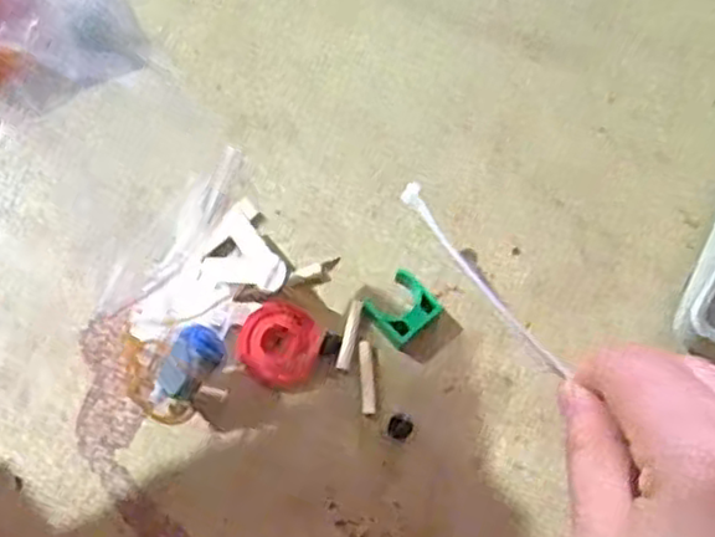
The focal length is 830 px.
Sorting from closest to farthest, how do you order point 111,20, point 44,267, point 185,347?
point 185,347 < point 44,267 < point 111,20

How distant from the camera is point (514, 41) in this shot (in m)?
0.399

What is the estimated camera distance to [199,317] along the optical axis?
335 millimetres

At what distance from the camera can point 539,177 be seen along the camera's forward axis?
376mm

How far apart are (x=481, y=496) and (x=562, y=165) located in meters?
0.151

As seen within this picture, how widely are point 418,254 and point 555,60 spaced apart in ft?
0.395

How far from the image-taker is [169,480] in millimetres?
322

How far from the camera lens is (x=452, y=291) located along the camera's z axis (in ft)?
1.165

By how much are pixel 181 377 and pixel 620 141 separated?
0.222m

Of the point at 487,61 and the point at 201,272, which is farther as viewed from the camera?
the point at 487,61

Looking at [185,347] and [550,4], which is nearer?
[185,347]

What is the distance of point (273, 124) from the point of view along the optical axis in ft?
1.231

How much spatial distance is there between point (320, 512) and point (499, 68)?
0.711ft

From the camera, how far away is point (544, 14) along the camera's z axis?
1.331 feet

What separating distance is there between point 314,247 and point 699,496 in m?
0.183

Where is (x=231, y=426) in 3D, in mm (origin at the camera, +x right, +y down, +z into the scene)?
(-50, 63, 330)

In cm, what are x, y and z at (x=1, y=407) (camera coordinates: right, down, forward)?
(-14.2, 5.5, 32.8)

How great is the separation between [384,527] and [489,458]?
5.0 centimetres

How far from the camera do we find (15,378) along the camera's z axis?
0.332 metres

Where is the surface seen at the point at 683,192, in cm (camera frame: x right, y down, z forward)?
(14.3, -3.4, 37.2)

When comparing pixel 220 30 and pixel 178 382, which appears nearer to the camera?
pixel 178 382

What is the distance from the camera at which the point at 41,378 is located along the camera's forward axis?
33.3cm

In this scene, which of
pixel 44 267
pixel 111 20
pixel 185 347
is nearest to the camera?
pixel 185 347
